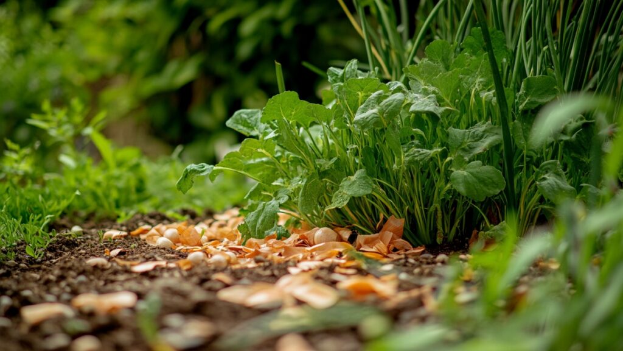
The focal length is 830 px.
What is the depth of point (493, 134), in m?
0.96
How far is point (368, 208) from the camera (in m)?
1.10
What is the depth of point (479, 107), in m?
1.02
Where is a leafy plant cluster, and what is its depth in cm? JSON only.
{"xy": [378, 150], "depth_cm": 105.7}
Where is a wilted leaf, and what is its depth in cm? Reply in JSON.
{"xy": [368, 286], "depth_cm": 77.3}
